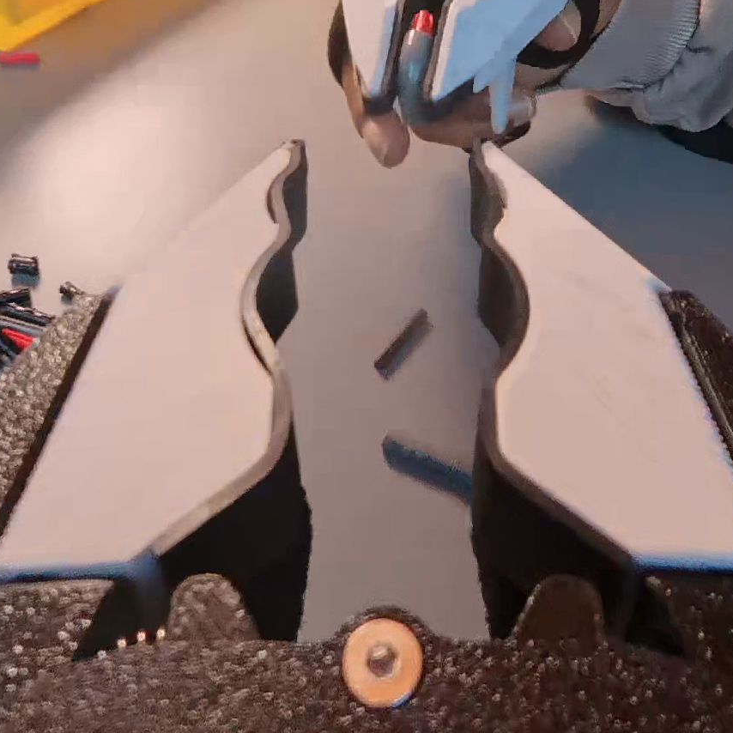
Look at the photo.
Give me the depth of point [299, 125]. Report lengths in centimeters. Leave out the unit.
31.1
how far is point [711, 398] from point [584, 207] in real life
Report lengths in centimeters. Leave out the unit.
25.2
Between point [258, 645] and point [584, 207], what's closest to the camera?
point [258, 645]
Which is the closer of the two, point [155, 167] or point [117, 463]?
point [117, 463]
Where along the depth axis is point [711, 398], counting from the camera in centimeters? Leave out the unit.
8.0
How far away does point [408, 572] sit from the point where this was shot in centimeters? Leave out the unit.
22.1
